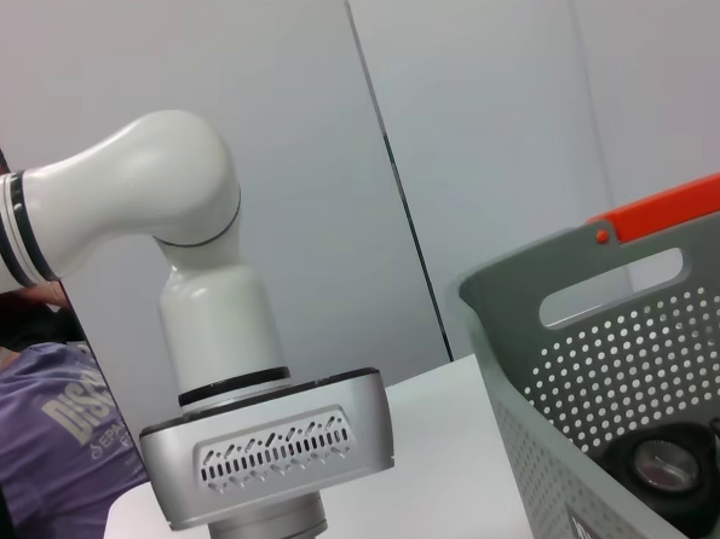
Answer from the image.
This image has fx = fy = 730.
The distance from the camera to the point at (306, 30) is 0.76 meters.
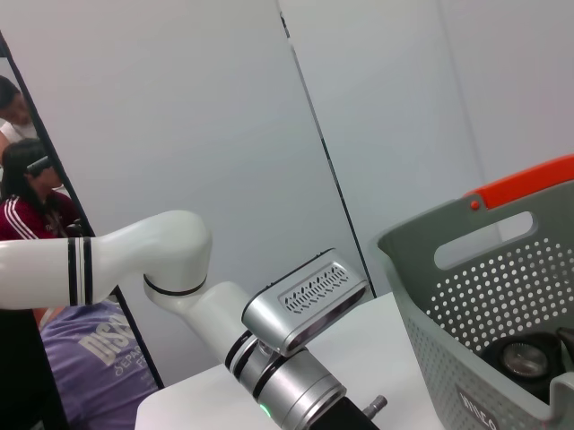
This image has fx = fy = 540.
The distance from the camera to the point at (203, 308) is 0.48 meters.
